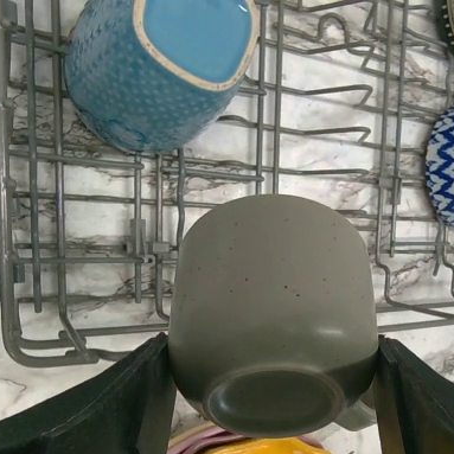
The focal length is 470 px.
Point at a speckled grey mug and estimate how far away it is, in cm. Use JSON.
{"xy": [273, 326], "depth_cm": 11.4}
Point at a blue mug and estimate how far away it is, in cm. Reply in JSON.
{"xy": [154, 68], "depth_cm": 18.4}
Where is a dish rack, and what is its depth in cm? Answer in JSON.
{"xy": [349, 83], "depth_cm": 36.5}
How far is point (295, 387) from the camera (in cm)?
12.3
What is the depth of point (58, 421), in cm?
8.0
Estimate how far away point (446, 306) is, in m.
0.460
